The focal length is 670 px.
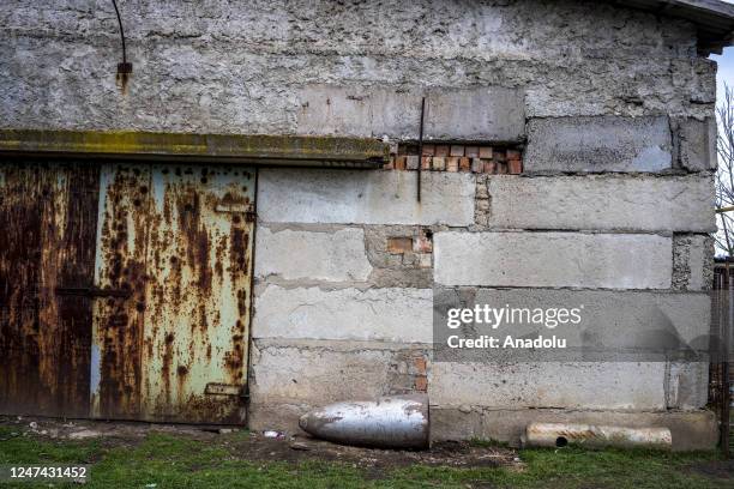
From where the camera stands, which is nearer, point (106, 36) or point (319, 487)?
point (319, 487)

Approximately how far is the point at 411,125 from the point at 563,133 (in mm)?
1182

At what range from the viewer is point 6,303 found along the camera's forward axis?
5238 mm

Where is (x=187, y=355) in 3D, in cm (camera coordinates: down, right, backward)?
(86, -139, -518)

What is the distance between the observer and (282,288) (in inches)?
204

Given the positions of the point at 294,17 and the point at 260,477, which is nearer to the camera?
the point at 260,477

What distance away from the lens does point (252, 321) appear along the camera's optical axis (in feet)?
17.0

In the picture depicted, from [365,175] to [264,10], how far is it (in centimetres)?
154

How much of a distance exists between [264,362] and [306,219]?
1.15m

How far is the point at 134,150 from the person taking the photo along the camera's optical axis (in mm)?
4961

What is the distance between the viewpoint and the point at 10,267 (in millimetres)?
5242

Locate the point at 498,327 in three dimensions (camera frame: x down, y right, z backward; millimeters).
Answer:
(644, 1014, -5145)

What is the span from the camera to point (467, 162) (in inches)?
207

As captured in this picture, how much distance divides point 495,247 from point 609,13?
206cm

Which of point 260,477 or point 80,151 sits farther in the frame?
point 80,151

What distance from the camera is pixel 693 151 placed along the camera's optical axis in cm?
518

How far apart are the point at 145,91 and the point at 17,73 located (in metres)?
1.04

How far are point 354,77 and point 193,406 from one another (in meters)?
2.86

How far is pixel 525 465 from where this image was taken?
4.62m

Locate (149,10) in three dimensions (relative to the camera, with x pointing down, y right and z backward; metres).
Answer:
(-1.86, -1.72, -5.27)

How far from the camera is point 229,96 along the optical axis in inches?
206
